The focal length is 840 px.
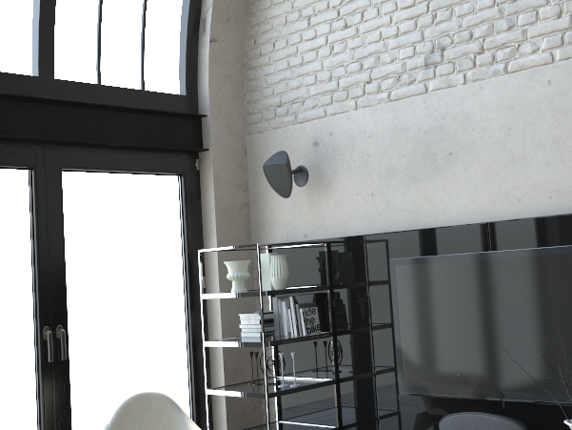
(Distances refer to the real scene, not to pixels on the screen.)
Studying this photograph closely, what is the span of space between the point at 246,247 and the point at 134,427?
1163 millimetres

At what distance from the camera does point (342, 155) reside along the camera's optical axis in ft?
17.5

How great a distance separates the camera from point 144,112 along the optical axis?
555 centimetres

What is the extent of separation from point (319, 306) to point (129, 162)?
1524 mm

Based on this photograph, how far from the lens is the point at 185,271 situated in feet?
18.8

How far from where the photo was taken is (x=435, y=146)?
188 inches

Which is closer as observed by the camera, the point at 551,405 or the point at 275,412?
the point at 551,405

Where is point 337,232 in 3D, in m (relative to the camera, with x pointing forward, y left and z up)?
(5.35, -0.33, -0.11)

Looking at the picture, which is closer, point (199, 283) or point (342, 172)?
point (342, 172)

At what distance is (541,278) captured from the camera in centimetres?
413

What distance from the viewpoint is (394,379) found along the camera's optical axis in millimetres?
4894

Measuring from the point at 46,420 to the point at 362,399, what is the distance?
183cm

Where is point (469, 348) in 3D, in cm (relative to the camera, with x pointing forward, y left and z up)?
(444, -98, -71)

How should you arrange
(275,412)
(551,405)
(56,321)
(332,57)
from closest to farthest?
(551,405)
(56,321)
(332,57)
(275,412)

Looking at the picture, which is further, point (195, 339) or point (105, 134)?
point (195, 339)

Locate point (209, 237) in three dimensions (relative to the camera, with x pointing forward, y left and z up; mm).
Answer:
(5799, 515, -154)

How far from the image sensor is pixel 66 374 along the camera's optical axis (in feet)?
16.6

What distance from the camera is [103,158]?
5357 mm

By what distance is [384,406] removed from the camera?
4954mm

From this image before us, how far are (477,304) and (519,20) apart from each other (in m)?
1.53

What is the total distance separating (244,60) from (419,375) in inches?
103

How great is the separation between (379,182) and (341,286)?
2.25 feet

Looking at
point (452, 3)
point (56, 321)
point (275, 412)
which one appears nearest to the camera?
point (452, 3)
